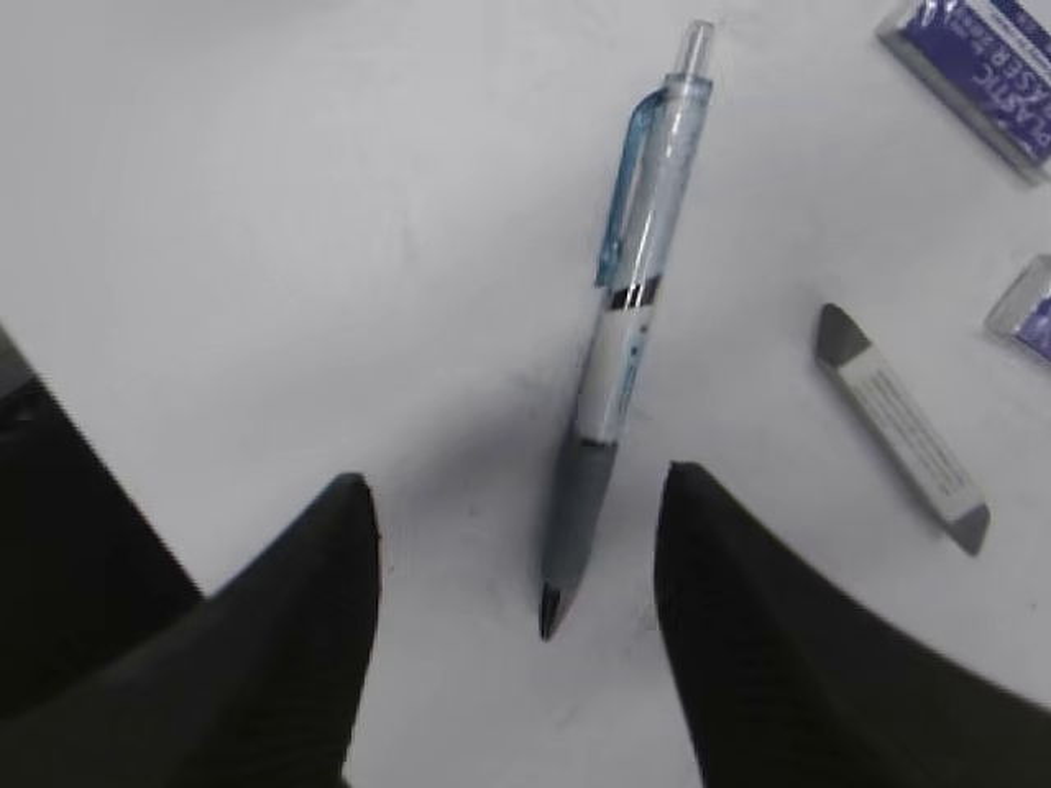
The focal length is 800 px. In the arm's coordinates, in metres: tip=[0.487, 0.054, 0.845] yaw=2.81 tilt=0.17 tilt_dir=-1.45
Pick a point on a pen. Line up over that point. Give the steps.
Pen: pixel (626, 320)
Where the gripper would land: (537, 396)
Offset right in the image ≈ 0.019 m
Offset up in the image ≈ 0.020 m
Image right, in the arm's axes = (cos(yaw), sin(yaw)) = (cos(2.81), sin(2.81)) = (-0.946, 0.326)
Image up, in the arm's axes = (-sin(yaw), cos(yaw)) = (-0.326, -0.946)
Move = offset right × image right + offset up × image up = 0.019 × (-0.946, 0.326) + 0.020 × (-0.326, -0.946) = (-0.024, -0.013) m
New position = tip + move = (0.487, 0.054) + (-0.024, -0.013) = (0.463, 0.041) m
Length of the move = √((-0.024)² + (-0.013)²) = 0.027 m
Lined up already (within 0.02 m)? 0.027 ≥ 0.02, so no
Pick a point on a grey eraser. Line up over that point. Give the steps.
Grey eraser: pixel (902, 430)
Where the gripper would land: (537, 396)
Offset right in the image ≈ 0.082 m
Offset up in the image ≈ -0.006 m
Image right, in the arm's axes = (cos(yaw), sin(yaw)) = (cos(2.81), sin(2.81)) = (-0.946, 0.326)
Image up, in the arm's axes = (-sin(yaw), cos(yaw)) = (-0.326, -0.946)
Move = offset right × image right + offset up × image up = 0.082 × (-0.946, 0.326) + (-0.006) × (-0.326, -0.946) = (-0.076, 0.032) m
New position = tip + move = (0.487, 0.054) + (-0.076, 0.032) = (0.411, 0.086) m
Length of the move = √((-0.076)² + 0.032²) = 0.082 m
Lined up already (within 0.02 m)? 0.082 ≥ 0.02, so no
